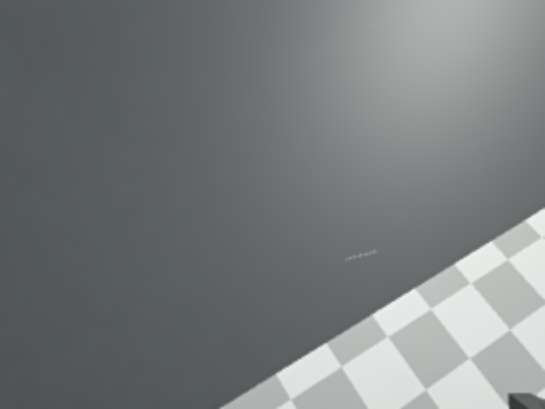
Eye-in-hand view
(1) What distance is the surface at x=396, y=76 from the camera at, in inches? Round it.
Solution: 9 in
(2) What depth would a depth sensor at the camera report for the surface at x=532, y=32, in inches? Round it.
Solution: 10 in
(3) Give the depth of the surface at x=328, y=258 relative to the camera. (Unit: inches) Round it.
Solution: 7 in
